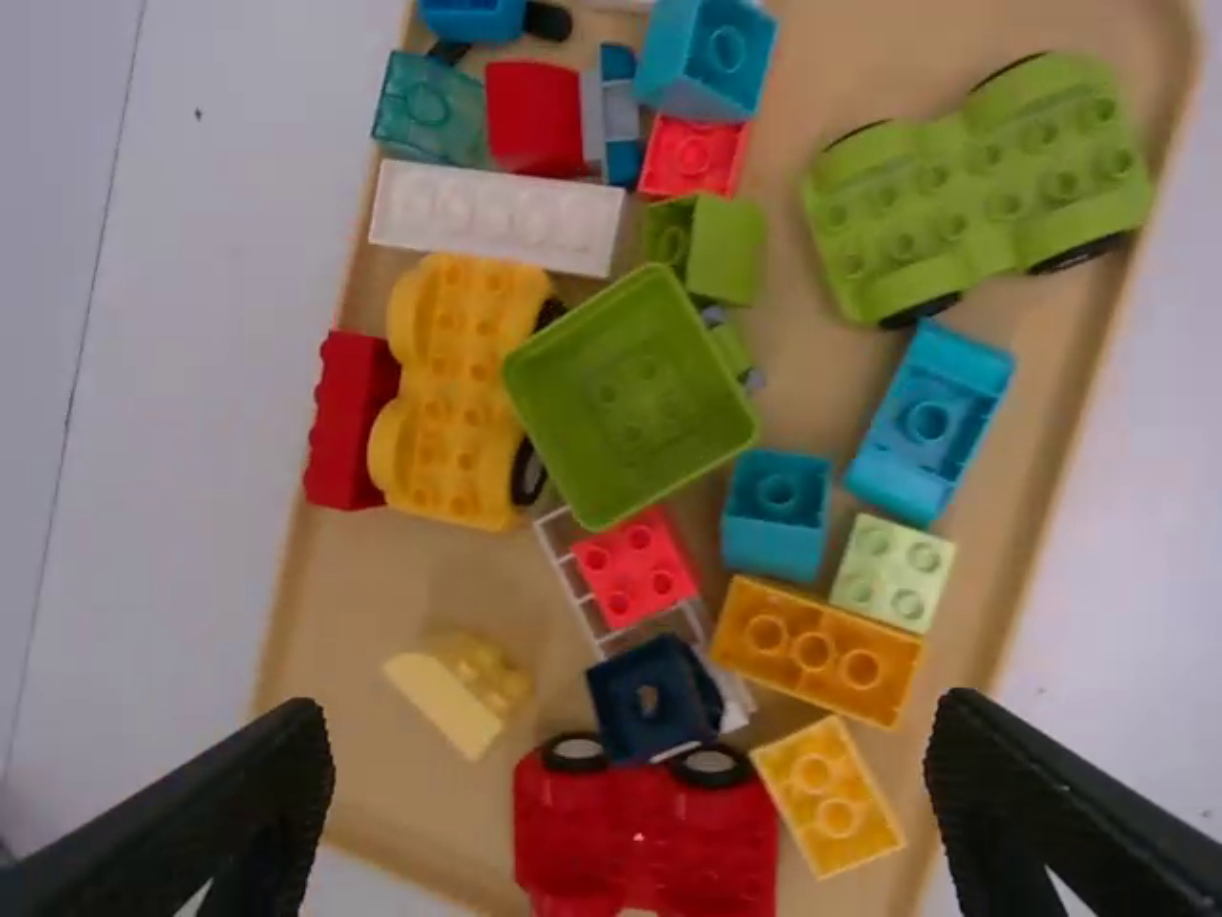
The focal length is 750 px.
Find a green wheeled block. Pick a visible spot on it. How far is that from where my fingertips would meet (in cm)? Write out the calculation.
Where the fingertips would meet: at (631, 736), depth ≈ 9.5 cm
Green wheeled block: at (978, 186), depth ≈ 22.5 cm
Forward = object depth - fingertip depth = 22.5 - 9.5 = 13.0 cm
Right of the fingertips ≈ 10.6 cm
Down from the fingertips ≈ -12.0 cm
Distance = √(forward² + right² + down²) = √(13.0² + 10.6² + (-12.0)²) = 20.6 cm
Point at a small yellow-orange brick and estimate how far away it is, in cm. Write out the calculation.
Position in the image: (825, 791)
Opposite edges: (795, 731), (861, 865)
Size in the image = √((861 - 795)² + (865 - 731)²) = 149 px
Physical size ≈ 4.8 cm
Depth = focal length · physical size / size in the image = 750 · 4.8 / 149 = 24.2 cm
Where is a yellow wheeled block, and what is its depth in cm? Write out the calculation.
Position in the image: (455, 352)
Opposite edges: (437, 520), (476, 259)
Size in the image = √((476 - 437)² + (520 - 259)²) = 264 px
Physical size ≈ 9.6 cm
Depth = focal length · physical size / size in the image = 750 · 9.6 / 264 = 27.3 cm
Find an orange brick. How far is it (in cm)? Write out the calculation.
Position in the image: (820, 656)
Opposite edges: (722, 618), (909, 686)
Size in the image = √((909 - 722)² + (686 - 618)²) = 199 px
Physical size ≈ 6.3 cm
Depth = focal length · physical size / size in the image = 750 · 6.3 / 199 = 23.7 cm
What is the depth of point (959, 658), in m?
0.256
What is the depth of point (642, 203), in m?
0.272
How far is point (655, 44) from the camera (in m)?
0.239
